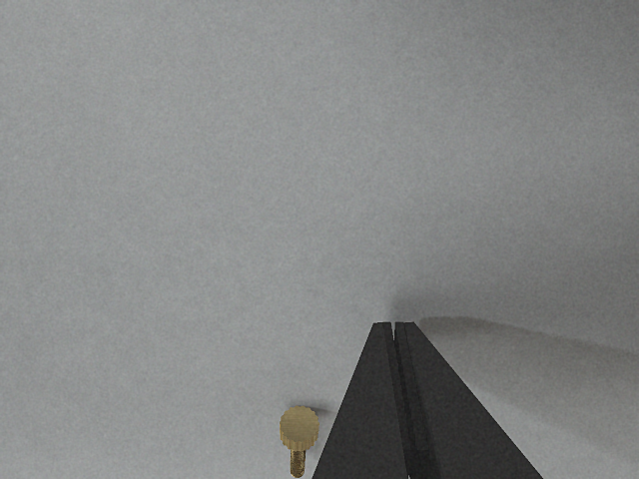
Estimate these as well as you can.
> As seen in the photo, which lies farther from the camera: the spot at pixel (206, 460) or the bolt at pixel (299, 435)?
spot at pixel (206, 460)
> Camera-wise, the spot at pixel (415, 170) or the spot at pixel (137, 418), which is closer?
spot at pixel (415, 170)
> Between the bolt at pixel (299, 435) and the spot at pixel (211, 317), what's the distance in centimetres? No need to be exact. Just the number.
4
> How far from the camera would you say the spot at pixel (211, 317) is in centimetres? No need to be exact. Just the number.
10
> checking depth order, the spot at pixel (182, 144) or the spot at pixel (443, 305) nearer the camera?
spot at pixel (182, 144)
